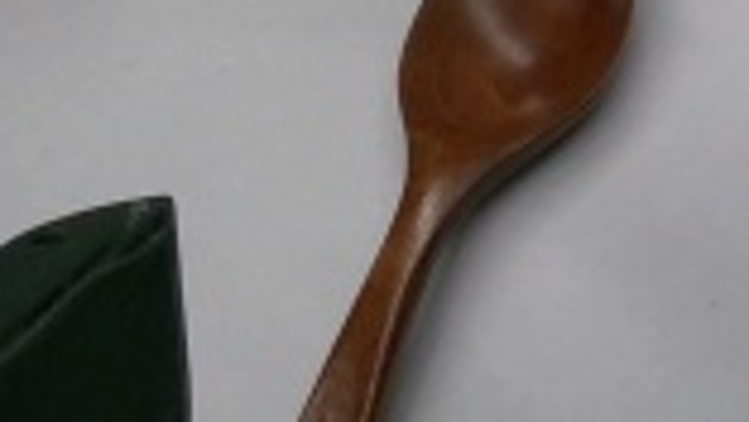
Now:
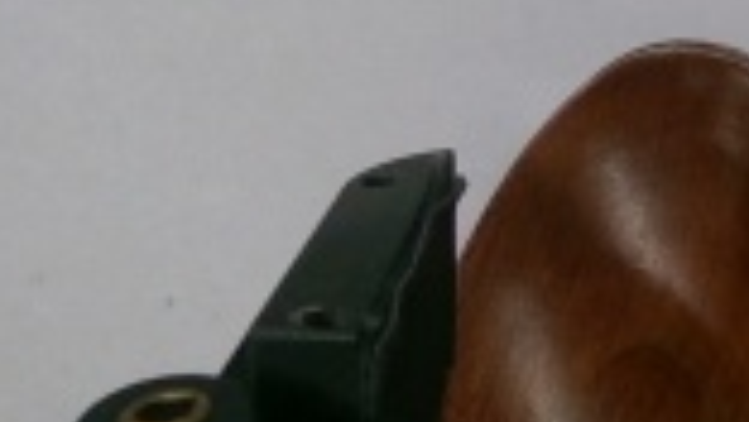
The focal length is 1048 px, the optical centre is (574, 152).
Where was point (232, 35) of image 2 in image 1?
out of view
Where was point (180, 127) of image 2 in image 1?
out of view
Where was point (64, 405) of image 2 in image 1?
[148, 133]
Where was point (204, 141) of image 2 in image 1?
out of view
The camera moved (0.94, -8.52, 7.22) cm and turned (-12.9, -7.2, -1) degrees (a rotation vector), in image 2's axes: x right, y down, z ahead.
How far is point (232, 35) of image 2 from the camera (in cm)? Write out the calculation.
In image 1: out of view, so can't triangulate
Estimated depth ~ 16.2 cm
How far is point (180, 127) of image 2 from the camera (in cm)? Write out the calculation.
In image 1: out of view, so can't triangulate
Estimated depth ~ 15.5 cm
